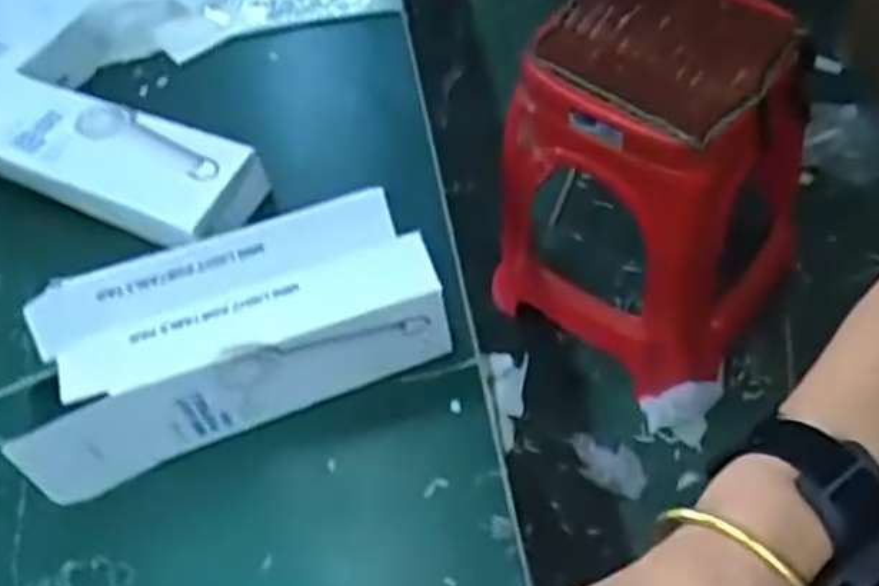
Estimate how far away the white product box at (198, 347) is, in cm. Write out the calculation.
Edge pixels: (0, 448), (435, 272)
True size ≈ 24.2 cm
Size in pixels = √((435 - 0)² + (448 - 272)²) = 469 px
Focal length ≈ 900 px
Depth = focal length · true size / size in pixels = 900 · 24.2 / 469 = 46.4 cm
